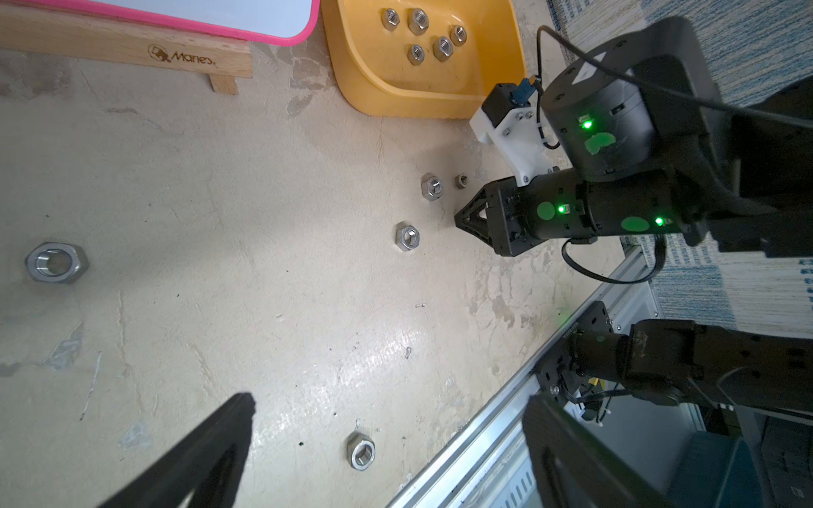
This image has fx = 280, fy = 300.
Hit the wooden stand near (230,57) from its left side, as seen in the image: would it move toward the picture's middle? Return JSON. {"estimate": "yes"}
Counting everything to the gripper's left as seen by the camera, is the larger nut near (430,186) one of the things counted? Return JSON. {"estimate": "no"}
